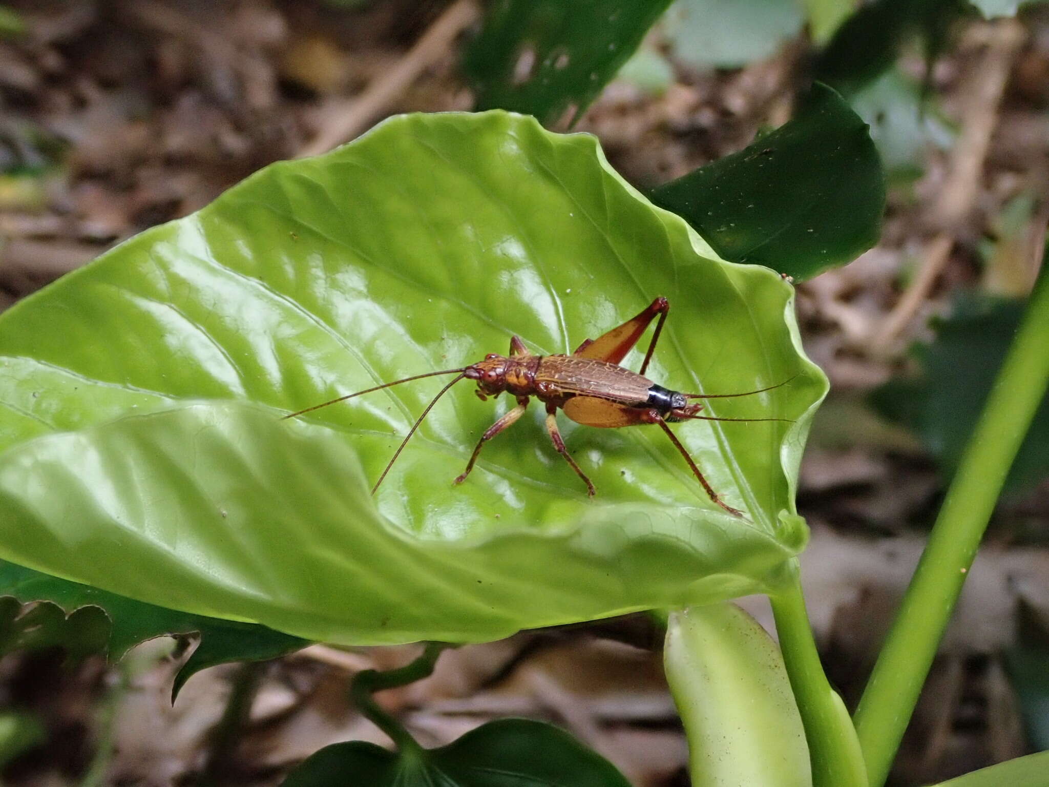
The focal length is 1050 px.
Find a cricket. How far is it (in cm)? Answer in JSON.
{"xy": [578, 394], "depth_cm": 11.8}
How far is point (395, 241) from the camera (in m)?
0.101
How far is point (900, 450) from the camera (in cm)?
15.7
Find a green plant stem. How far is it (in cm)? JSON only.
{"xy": [394, 681], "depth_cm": 11.9}
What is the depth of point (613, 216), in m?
0.098
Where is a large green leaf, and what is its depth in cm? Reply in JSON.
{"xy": [790, 193], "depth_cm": 11.1}
